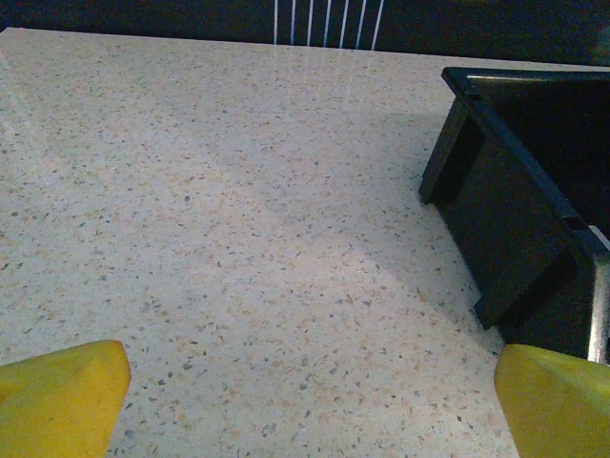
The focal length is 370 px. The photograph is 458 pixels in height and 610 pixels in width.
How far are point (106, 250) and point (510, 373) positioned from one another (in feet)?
0.661

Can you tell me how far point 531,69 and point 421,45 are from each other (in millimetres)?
130

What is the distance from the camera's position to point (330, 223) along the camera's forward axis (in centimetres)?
23.5

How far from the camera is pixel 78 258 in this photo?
20.2 centimetres

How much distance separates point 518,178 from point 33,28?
49.2 cm

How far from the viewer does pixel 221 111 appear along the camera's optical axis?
1.023 ft

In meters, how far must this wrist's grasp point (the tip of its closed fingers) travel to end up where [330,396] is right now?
0.083

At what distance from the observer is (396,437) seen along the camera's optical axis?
155 mm

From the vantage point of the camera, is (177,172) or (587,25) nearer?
(177,172)

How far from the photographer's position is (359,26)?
40.7 cm

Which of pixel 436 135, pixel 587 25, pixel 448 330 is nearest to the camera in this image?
pixel 448 330

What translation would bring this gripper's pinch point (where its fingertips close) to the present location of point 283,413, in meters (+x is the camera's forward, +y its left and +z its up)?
(0.065, 0.010, -0.045)

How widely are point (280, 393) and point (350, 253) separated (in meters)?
0.089

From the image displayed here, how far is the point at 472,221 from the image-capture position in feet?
0.683

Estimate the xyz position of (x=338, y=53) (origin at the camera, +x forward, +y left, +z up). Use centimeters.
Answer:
(40.7, -3.7, 19.2)

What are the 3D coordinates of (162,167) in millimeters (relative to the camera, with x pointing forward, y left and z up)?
(258, 99, 43)

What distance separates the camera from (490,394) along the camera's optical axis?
0.559ft

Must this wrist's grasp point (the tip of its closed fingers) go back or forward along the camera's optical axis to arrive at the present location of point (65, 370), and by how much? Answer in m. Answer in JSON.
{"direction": "back", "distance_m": 0.019}

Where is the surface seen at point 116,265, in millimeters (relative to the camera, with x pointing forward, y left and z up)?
(201, 103, -20)

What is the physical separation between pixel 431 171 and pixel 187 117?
0.641 feet

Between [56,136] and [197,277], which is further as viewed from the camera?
[56,136]

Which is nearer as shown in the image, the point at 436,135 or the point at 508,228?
the point at 508,228

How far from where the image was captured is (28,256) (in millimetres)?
201

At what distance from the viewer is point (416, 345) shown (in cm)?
18.4

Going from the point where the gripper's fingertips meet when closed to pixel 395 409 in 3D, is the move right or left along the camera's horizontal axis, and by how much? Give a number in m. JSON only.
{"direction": "right", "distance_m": 0.039}

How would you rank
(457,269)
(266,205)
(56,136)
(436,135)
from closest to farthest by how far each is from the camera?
(457,269) → (266,205) → (56,136) → (436,135)

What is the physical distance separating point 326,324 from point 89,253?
137 mm
